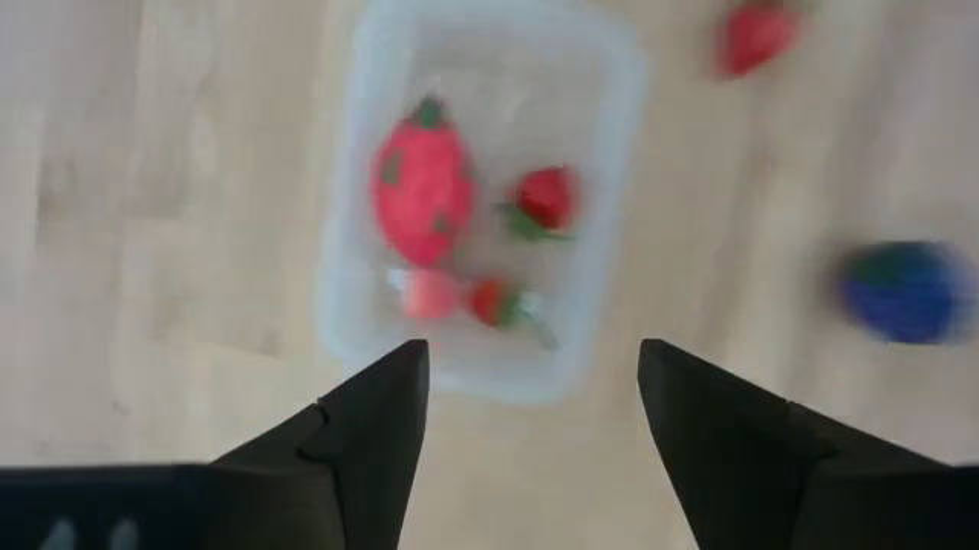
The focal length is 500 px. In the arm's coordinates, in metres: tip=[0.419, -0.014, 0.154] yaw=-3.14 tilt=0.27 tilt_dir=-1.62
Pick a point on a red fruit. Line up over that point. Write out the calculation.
Red fruit: at (422, 185)
Going straight down, the gripper lands at: (509, 292)
Error right in the picture ≈ -0.040 m
Error up in the picture ≈ 0.052 m
Picture right, in the arm's axes = (cos(yaw), sin(yaw)) = (cos(-3.14), sin(-3.14)) = (-1.000, -0.002)
Picture up, in the arm's axes = (-sin(yaw), cos(yaw)) = (0.002, -1.000)
Move = error right × picture right + error up × picture up = -0.040 × (-1.000, -0.002) + 0.052 × (0.002, -1.000) = (0.040, -0.052) m
Goal = tip + move = (0.419, -0.014) + (0.040, -0.052) = (0.459, -0.066) m
Length of the move = √(0.040² + (-0.052)²) = 0.066 m
Lined up before moving (within 0.02 m)? 0.066 ≥ 0.02, so no
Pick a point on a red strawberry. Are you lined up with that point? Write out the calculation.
Red strawberry: at (759, 35)
Going straight down, the gripper lands at: (509, 292)
Error right in the picture ≈ 0.117 m
Error up in the picture ≈ 0.124 m
Picture right, in the arm's axes = (cos(yaw), sin(yaw)) = (cos(-3.14), sin(-3.14)) = (-1.000, -0.002)
Picture up, in the arm's axes = (-sin(yaw), cos(yaw)) = (0.002, -1.000)
Move = error right × picture right + error up × picture up = 0.117 × (-1.000, -0.002) + 0.124 × (0.002, -1.000) = (-0.117, -0.124) m
Goal = tip + move = (0.419, -0.014) + (-0.117, -0.124) = (0.302, -0.138) m
Length of the move = √((-0.117)² + (-0.124)²) = 0.170 m
Lined up (within 0.02 m)? 0.170 ≥ 0.02, so no
